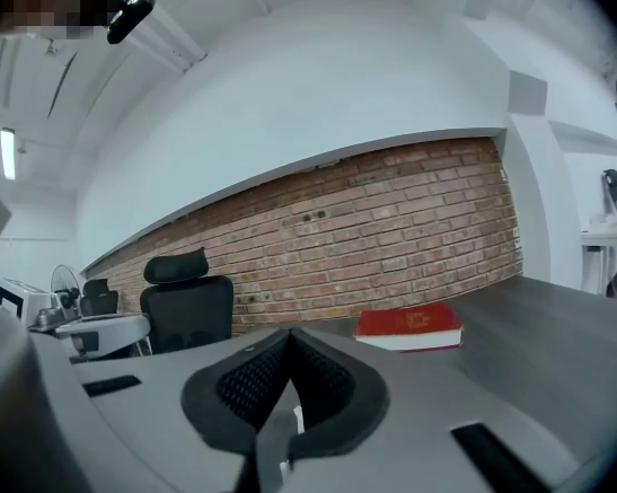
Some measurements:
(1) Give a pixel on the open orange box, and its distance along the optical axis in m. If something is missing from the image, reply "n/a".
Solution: n/a
(2) If you measured from the camera, would the spot at pixel (230, 150) or the red book be closer? If something is missing from the image, reply "n/a".
Solution: The red book.
(3) From this vantage point, how far off is the spot at pixel (181, 169)? Roughly is fine.
Solution: About 0.85 m.
(4) quick q: the spot at pixel (305, 272) under 1 m from the cam? Write 1 for yes and 0 for no.
Solution: 1
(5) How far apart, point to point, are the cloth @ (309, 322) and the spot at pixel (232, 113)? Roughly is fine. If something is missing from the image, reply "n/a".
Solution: n/a
